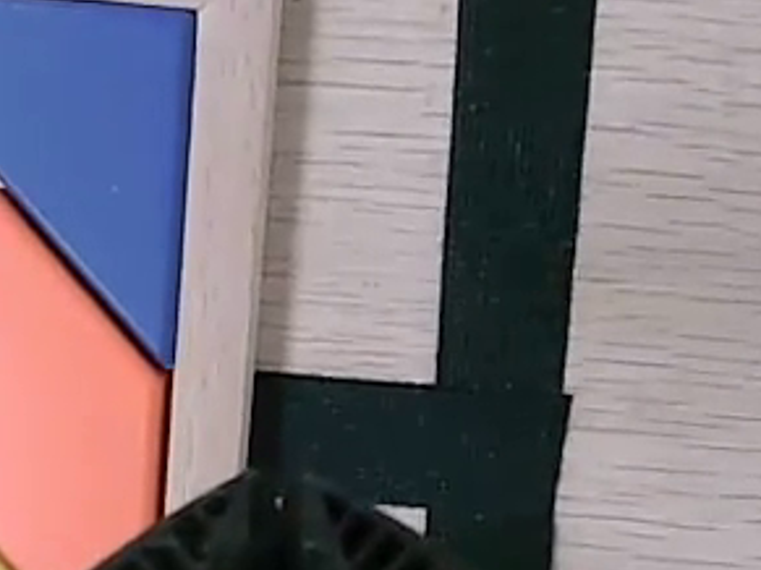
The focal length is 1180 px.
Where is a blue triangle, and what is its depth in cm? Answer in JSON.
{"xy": [69, 92], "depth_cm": 16.0}
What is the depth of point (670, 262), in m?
0.17
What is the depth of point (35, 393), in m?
0.17
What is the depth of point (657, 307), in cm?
16.9
